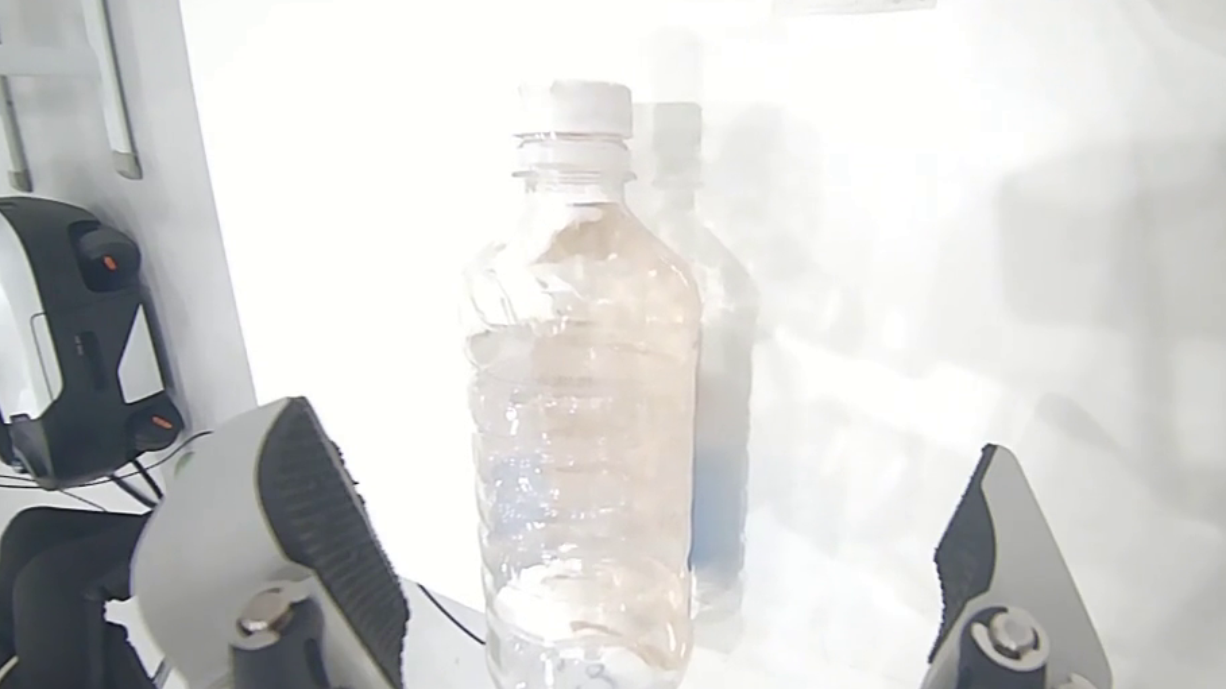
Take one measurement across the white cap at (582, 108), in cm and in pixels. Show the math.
Actual size: about 2.6 cm
Endpoints: (522, 106), (631, 111)
Size in pixels = sqrt((631 - 522)^2 + (111 - 106)^2) = 109 px
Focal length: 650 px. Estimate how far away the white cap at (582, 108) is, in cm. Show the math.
Distance from the camera = focal length * actual size / size in pixels = 650 * 2.6 / 109 = 15.5 cm
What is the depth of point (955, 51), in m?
0.14
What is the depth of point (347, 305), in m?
0.27
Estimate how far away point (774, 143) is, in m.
0.17
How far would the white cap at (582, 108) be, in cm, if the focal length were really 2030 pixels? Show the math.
Distance from the camera = focal length * actual size / size in pixels = 2030 * 2.6 / 109 = 48.4 cm
